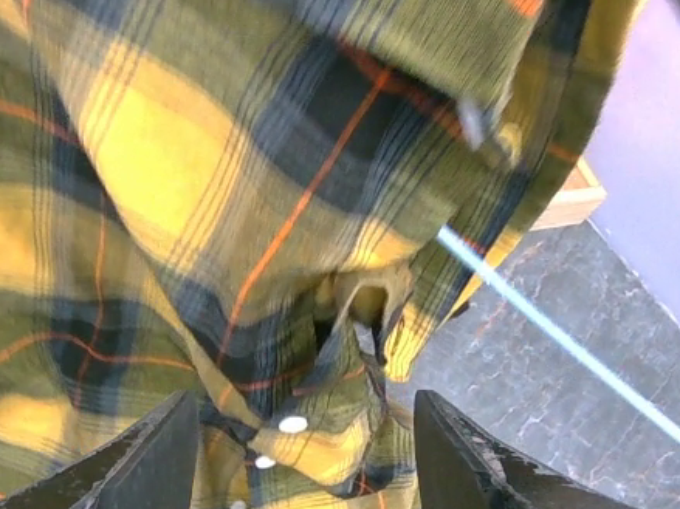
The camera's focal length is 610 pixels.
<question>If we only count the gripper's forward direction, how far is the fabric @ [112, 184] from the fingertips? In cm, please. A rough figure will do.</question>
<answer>8 cm</answer>
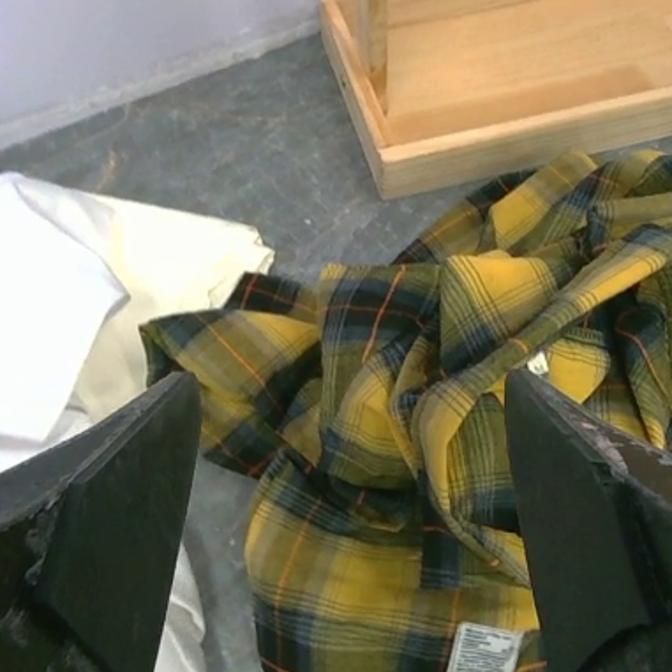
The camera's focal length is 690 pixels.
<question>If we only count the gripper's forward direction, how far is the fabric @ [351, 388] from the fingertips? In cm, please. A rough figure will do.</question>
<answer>13 cm</answer>
